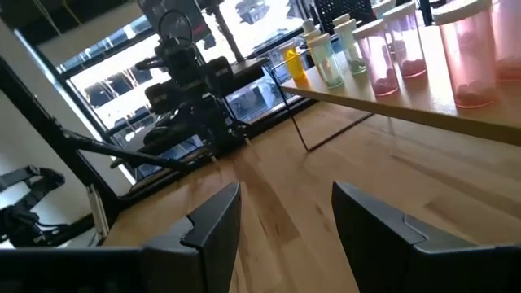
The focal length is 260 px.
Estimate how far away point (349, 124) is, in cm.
56.4
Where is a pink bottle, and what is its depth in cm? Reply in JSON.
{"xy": [461, 17], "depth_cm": 14.7}
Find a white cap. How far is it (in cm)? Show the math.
Location: (375, 27)
Endpoints: (354, 35), (383, 23)
Size in the image = sqrt((383 - 354)^2 + (35 - 23)^2) = 31 px
Real size: about 2.5 cm
Distance from the camera = focal length * real size / size in the image = 260 * 2.5 / 31 = 21.0 cm
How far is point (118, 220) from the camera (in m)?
0.678
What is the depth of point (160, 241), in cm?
6.0
